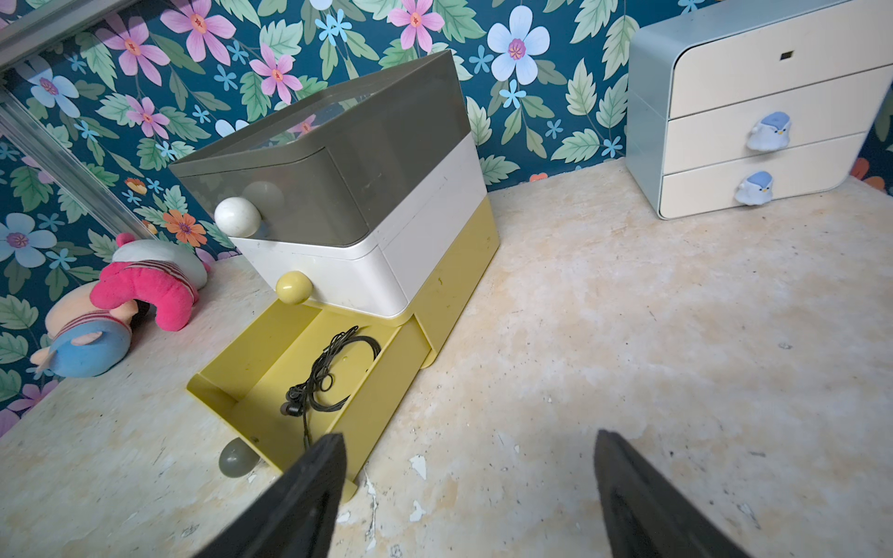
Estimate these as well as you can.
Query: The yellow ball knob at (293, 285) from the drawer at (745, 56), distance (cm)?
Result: Around 43.1 cm.
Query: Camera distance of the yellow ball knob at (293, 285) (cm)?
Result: 27.3 cm, roughly.
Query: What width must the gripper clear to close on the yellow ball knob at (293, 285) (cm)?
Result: I'd estimate 2.9 cm.
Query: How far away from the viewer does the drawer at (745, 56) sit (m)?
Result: Looks like 0.267 m.
